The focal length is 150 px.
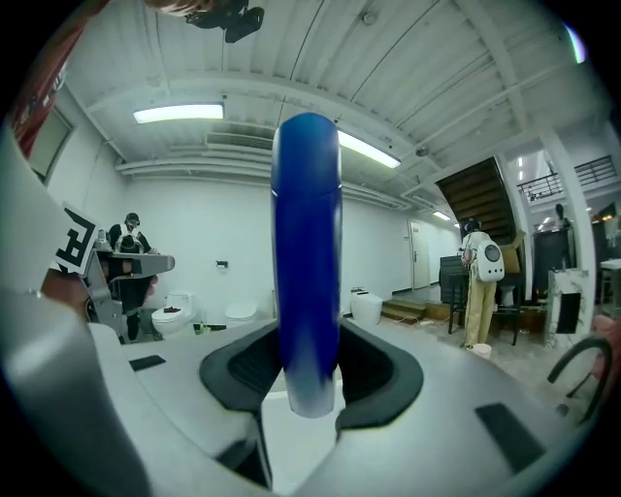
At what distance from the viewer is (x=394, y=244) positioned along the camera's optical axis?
3.547m

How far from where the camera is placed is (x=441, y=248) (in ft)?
14.959

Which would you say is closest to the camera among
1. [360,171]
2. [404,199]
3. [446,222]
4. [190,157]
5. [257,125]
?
[257,125]

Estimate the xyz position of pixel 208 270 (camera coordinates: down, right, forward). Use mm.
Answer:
(421, -1668, 2040)

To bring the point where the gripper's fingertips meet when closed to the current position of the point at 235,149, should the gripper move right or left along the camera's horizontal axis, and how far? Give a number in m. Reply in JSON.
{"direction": "left", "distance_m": 1.131}

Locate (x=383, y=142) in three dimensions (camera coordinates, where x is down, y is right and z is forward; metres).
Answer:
(-1.615, 1.136, 1.898)

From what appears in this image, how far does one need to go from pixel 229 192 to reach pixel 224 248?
99.2cm

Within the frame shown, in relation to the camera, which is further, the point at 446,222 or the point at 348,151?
the point at 446,222

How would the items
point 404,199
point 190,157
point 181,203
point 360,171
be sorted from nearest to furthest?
point 190,157 < point 181,203 < point 360,171 < point 404,199

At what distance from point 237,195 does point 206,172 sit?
775 mm

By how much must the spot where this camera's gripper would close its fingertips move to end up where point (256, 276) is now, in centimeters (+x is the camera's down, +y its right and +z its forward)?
(48.1, -91.4, 220.8)

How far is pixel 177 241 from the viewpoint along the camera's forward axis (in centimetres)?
190.0

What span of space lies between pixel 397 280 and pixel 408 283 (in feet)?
1.874

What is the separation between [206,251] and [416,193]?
4565 mm

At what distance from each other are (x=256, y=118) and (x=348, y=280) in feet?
10.305

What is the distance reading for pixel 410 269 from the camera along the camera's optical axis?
3.708 meters

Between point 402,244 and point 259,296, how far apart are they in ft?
12.313

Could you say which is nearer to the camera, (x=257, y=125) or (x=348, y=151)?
(x=257, y=125)

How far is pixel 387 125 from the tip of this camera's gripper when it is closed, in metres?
2.343

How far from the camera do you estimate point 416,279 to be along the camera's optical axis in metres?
3.741

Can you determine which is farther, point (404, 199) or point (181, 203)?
point (404, 199)

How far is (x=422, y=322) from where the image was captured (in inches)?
80.30

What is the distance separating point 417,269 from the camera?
380.8 centimetres

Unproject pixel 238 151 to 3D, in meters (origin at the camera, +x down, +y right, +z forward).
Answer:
(-1.410, -1.126, 1.874)

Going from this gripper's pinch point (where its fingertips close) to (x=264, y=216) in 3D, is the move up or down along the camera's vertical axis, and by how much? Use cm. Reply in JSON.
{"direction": "up", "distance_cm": 53.7}

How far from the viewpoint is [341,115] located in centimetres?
152.3

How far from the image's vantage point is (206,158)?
177.6cm
